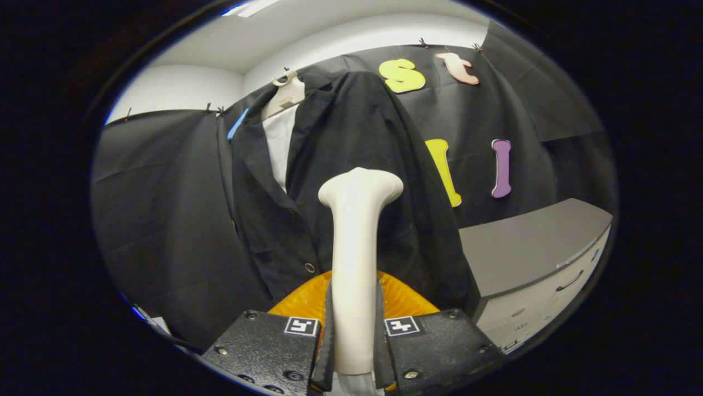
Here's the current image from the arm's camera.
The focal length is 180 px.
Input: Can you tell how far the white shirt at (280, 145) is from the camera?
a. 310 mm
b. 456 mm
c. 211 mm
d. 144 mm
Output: a.
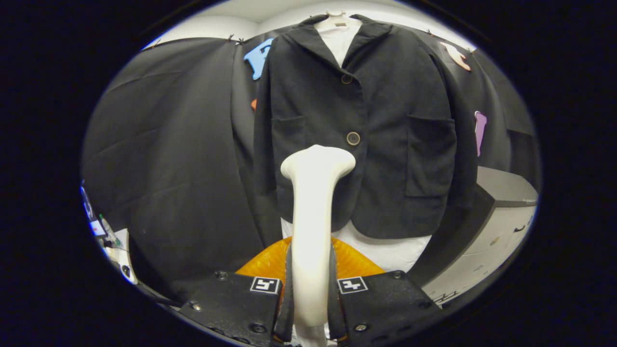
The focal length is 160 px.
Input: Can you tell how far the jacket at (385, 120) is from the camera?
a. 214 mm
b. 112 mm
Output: a.
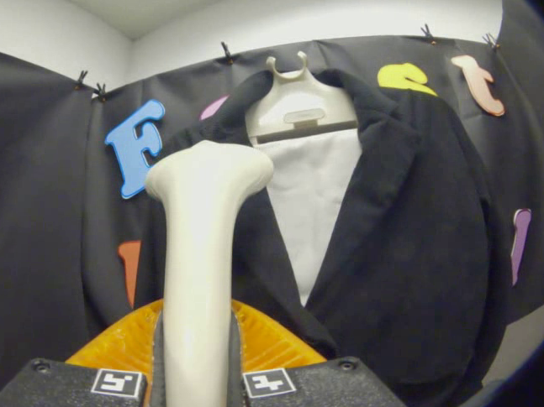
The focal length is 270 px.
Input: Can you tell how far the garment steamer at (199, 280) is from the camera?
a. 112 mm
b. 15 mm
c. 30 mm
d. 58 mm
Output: a.
